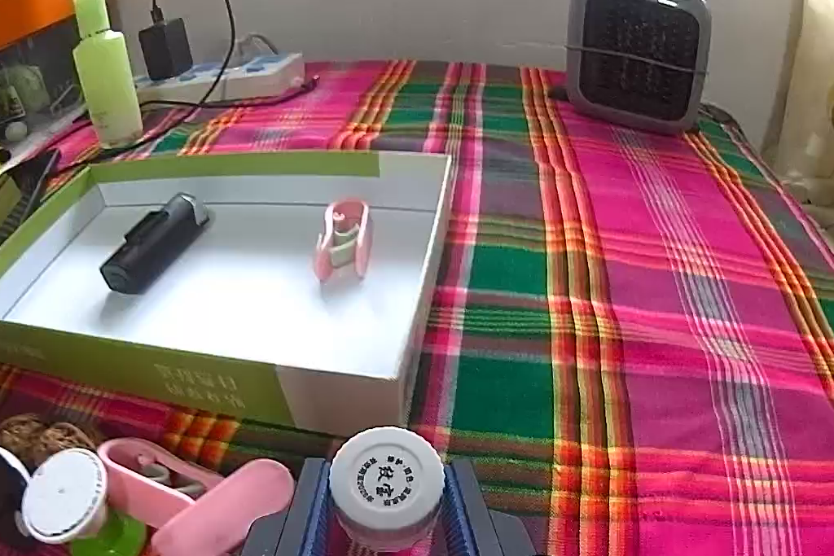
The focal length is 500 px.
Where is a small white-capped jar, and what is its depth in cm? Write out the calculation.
Location: (386, 483)
Opposite edges: (386, 426), (386, 551)
Apparent span = 551 - 426 = 125 px
Real span ~ 3.0 cm
Depth = focal length * real span / apparent span = 500 * 3.0 / 125 = 12.0 cm
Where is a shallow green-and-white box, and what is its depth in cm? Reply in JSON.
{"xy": [190, 386], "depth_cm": 17.3}
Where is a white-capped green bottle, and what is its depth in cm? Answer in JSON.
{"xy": [68, 496], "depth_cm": 12.7}
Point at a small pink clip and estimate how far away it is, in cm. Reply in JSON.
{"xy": [343, 237], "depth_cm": 23.3}
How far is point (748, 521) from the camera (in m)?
0.13
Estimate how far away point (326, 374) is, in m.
0.15
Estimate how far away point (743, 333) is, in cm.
19.4
